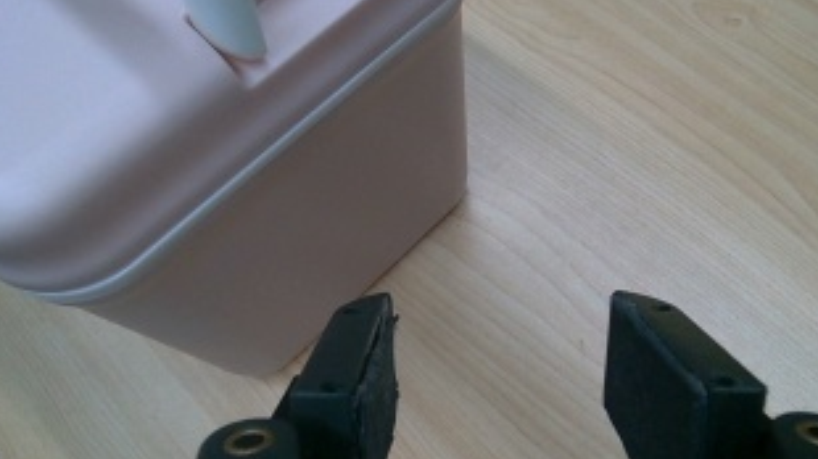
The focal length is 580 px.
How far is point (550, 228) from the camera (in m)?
0.280
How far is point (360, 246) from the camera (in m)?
0.231
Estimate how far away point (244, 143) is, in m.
0.146
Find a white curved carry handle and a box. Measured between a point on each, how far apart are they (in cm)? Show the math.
White curved carry handle: at (220, 6), depth ≈ 12.9 cm
Box: at (191, 188), depth ≈ 14.3 cm
Offset across the image ≈ 4.1 cm
Depth offset = 14.3 − 12.9 = 1.4 cm
Straight-line distance = √(offset across the image² + depth offset²) = √(4.1² + 1.4²) = 4.3 cm
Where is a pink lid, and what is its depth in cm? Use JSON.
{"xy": [85, 130], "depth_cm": 13.1}
